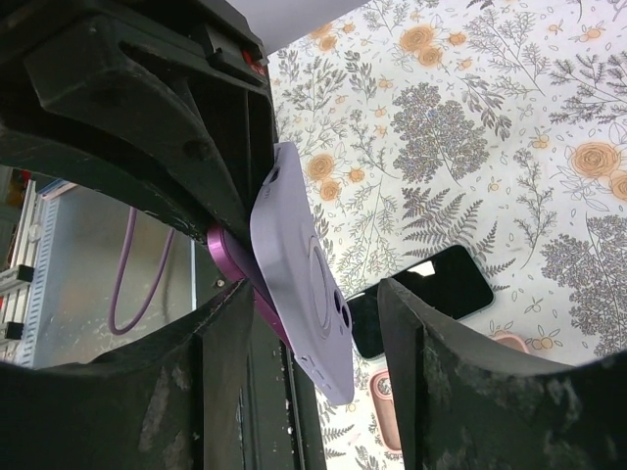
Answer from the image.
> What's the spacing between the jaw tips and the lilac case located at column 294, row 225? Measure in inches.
Measured at the fingertips, my distance to the lilac case located at column 294, row 225 is 1.1 inches.
